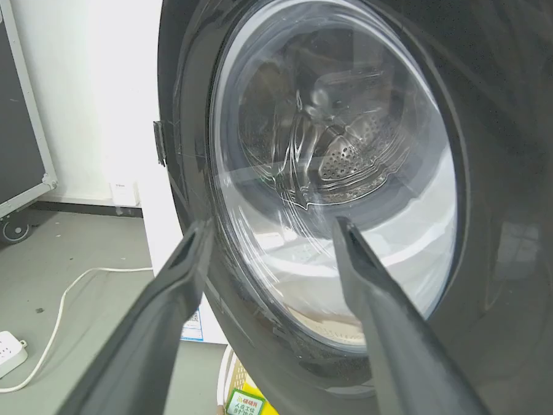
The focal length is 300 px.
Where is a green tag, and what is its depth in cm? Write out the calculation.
Position in the image: (245, 406)
Edge pixels: (230, 400), (260, 412)
Size in the image = √((260 - 230)² + (412 - 400)²) = 32 px
Real size ≈ 4.7 cm
Depth = focal length × real size / size in the image = 300 × 4.7 / 32 = 44.1 cm
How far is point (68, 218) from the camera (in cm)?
115.4
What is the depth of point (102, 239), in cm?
103.0
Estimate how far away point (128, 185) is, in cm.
109.4
